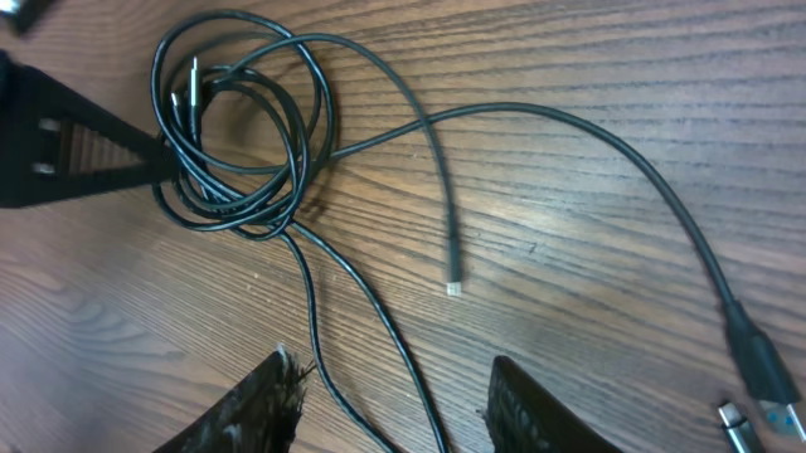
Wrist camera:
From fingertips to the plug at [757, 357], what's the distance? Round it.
15 centimeters

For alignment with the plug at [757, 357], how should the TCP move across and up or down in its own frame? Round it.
right by 13 centimeters, down by 4 centimeters

